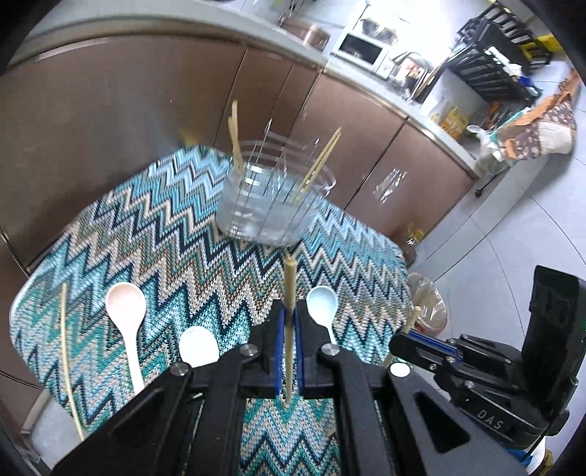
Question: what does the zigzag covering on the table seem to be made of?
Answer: it looks like it's made of woven fabric.

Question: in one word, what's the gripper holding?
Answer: chopstick

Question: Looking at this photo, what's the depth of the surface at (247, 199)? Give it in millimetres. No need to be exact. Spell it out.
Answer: Two hundred eighty-eight millimetres.

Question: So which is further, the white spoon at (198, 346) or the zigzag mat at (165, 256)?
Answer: The zigzag mat.

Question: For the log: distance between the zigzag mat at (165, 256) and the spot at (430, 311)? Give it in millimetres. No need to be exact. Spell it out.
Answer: One thousand two millimetres.

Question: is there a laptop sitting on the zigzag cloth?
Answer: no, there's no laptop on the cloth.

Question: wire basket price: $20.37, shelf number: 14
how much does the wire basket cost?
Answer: the wire basket costs $20.37.

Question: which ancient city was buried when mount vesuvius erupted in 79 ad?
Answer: pompeii was buried by that eruption.

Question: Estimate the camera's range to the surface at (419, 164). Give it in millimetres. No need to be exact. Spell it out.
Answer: Eight hundred seventy-nine millimetres.

